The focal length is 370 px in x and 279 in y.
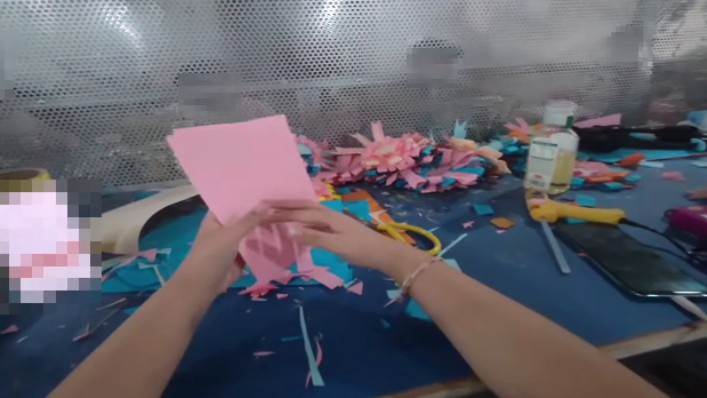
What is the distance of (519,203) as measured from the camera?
618 millimetres

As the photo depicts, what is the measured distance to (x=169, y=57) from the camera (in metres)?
1.07

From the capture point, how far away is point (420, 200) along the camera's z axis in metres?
0.64

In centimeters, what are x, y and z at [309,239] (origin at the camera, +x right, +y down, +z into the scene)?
(-4.1, 4.6, 34.3)

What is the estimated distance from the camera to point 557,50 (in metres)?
0.97

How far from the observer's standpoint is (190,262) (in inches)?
12.77

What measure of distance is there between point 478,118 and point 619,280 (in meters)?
0.61

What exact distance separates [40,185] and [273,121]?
0.27 metres

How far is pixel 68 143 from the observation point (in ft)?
3.37

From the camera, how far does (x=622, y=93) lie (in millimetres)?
1001

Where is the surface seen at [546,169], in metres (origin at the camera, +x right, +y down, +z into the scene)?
(0.313, -0.068, 0.631)

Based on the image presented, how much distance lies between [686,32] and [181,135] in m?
1.20

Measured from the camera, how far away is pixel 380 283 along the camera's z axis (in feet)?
1.43

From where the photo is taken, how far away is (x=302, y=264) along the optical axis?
1.540 ft

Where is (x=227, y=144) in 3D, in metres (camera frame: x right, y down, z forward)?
(-0.131, -0.073, 0.364)
